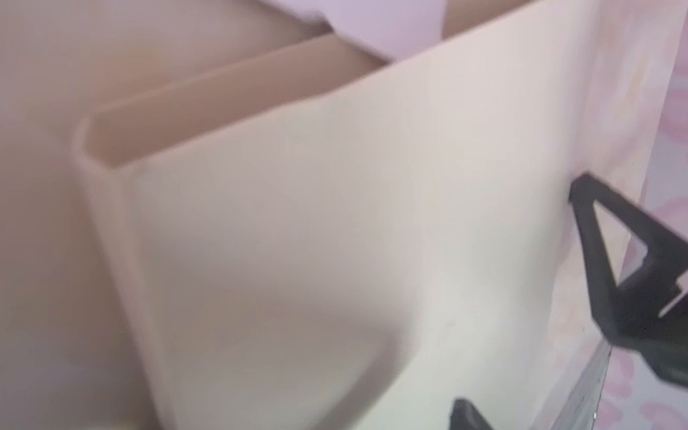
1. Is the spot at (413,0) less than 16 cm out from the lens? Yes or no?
yes
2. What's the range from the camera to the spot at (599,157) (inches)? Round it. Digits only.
12
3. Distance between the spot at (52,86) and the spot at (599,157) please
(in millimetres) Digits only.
322
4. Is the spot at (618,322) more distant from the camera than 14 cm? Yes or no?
yes
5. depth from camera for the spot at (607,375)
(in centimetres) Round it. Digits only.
60
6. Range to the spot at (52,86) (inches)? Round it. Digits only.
2
